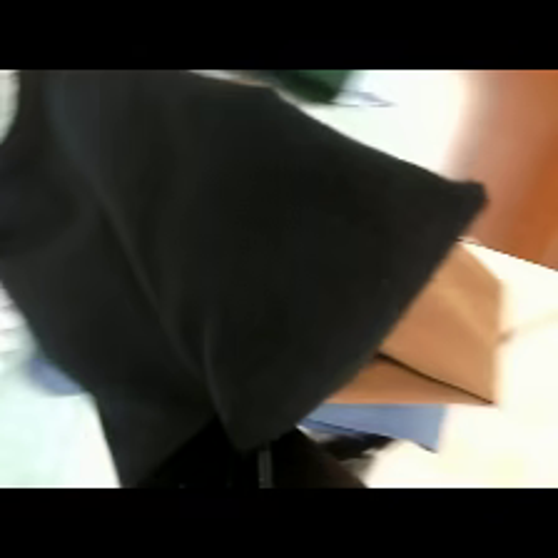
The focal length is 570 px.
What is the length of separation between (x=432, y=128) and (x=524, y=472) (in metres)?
0.316

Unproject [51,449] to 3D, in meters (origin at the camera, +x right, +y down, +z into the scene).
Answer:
(-0.143, 0.104, 0.427)

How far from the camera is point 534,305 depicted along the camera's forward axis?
48.9 cm

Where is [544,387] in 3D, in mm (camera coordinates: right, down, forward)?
(267, 68, 506)

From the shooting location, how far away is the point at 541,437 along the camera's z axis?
1.691 feet

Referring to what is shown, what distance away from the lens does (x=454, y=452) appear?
19.65 inches

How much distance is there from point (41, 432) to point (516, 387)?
0.399m

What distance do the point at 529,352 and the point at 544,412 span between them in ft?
0.195

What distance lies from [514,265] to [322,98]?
0.225m

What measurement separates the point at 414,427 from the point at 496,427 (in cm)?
12.1

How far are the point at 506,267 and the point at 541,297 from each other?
0.137 feet

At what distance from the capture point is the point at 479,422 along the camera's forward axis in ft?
1.649

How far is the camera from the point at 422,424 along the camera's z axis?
43.6cm

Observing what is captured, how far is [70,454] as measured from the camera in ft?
1.401

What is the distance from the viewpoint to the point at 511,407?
50.6 centimetres

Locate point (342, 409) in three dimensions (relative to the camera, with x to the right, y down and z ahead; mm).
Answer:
(74, 73, 419)

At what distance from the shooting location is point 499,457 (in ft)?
1.679

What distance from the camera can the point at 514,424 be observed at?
0.510m
